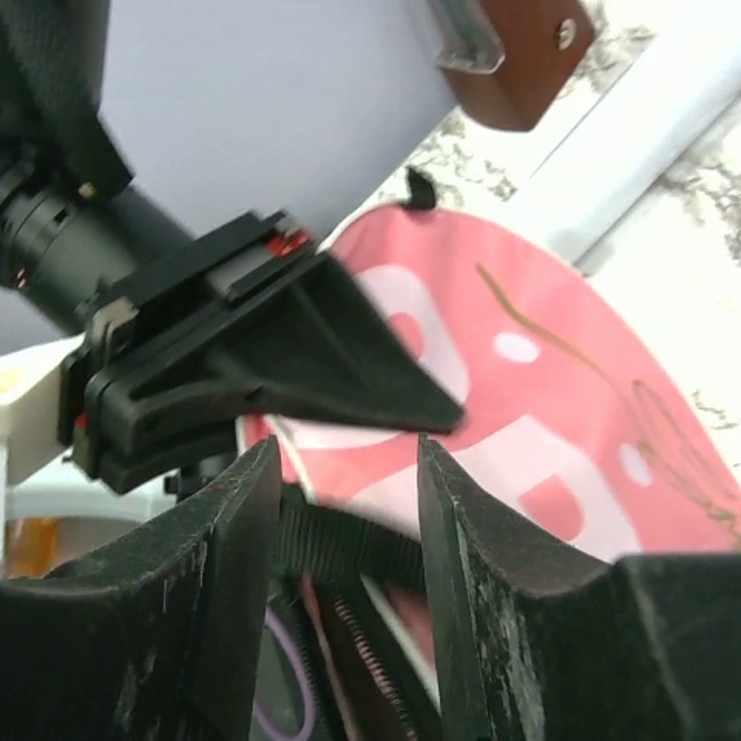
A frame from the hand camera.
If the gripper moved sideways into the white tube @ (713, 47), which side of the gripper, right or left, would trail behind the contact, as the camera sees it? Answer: left
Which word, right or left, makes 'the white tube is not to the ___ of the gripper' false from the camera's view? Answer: right
